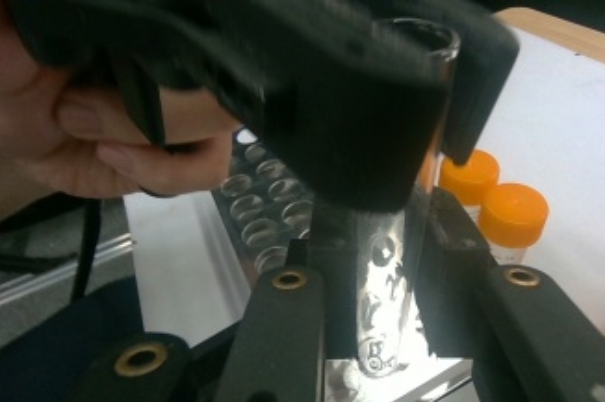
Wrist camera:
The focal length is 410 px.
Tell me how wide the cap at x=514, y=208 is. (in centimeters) My estimate is 1.9cm.
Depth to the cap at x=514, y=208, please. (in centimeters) Roughly 12.9cm from the viewpoint.
